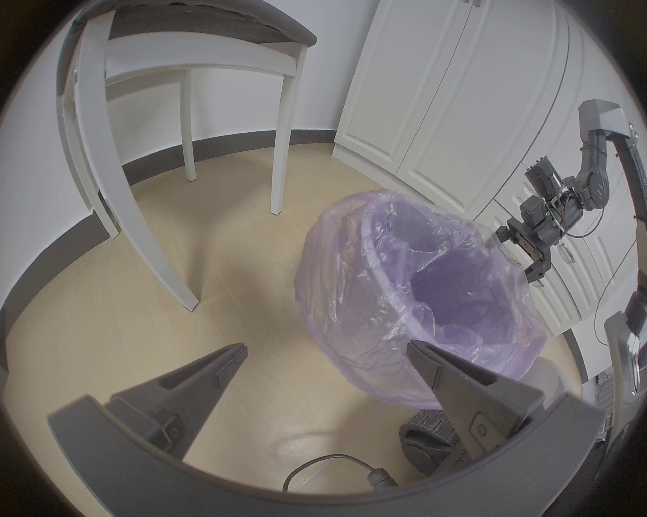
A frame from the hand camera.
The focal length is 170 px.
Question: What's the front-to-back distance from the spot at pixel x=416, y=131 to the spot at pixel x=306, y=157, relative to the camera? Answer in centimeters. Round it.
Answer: 26 cm

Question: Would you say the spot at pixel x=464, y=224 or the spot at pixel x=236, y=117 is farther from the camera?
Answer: the spot at pixel x=236, y=117

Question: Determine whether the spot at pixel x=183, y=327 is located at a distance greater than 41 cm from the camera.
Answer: no

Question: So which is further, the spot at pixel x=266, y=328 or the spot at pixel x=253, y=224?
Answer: the spot at pixel x=253, y=224

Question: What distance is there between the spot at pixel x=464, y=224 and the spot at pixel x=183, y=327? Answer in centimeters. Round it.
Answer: 49 cm

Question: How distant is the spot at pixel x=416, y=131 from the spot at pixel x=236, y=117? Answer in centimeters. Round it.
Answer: 77 cm

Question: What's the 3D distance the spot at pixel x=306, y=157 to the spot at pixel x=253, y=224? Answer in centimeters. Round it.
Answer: 59 cm

